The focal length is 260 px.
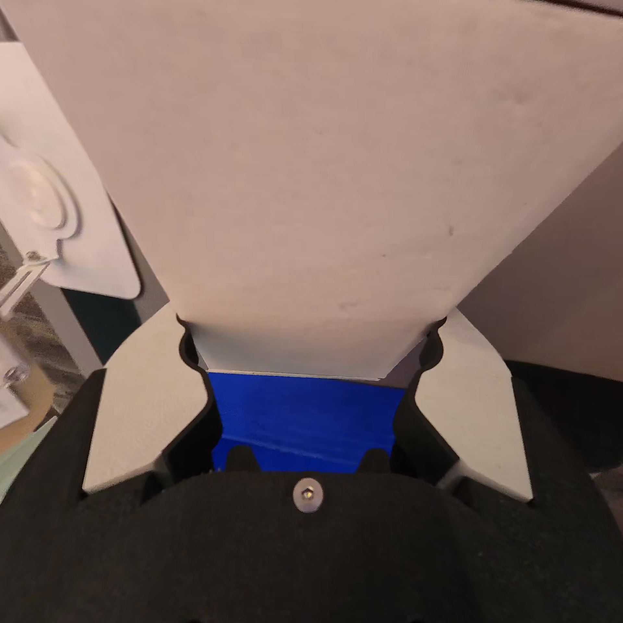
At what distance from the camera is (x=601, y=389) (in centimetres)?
23.5

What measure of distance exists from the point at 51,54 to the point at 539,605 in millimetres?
113

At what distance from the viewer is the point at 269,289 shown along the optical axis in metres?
0.09

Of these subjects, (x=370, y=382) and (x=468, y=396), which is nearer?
(x=468, y=396)

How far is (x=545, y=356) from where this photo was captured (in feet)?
0.78

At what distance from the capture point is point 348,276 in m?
0.08

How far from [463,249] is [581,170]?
0.086ft

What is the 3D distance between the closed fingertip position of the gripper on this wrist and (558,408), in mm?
275

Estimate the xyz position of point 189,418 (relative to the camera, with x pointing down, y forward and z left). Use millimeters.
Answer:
(27, 66, 31)

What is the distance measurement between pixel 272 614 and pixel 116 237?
337 millimetres

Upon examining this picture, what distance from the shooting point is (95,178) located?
246 millimetres

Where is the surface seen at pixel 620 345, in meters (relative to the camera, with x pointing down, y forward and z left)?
(0.028, 0.217, -0.257)

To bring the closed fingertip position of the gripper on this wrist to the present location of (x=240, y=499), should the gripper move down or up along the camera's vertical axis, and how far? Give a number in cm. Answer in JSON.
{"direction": "down", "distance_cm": 4.3}

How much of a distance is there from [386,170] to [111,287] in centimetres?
37.2

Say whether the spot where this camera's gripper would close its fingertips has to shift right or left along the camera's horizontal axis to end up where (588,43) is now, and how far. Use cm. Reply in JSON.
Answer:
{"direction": "right", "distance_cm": 4.4}

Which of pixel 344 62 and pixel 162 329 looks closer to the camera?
pixel 344 62

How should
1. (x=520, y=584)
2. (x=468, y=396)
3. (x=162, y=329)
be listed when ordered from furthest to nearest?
(x=162, y=329)
(x=468, y=396)
(x=520, y=584)

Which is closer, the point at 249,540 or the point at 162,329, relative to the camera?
the point at 249,540

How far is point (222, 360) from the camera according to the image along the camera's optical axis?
0.13m

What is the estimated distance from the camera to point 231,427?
256 millimetres

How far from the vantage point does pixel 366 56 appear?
0.140 feet

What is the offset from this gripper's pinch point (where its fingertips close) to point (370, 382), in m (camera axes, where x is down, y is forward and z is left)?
(0.093, 0.168, -0.071)

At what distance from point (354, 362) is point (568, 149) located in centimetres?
9.9

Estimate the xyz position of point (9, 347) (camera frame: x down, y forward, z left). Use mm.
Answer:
(26, 187, 217)

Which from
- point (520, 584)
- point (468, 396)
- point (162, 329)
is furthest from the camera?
point (162, 329)

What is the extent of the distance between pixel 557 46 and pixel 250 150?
2.11 inches

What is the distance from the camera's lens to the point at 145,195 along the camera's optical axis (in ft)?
0.20
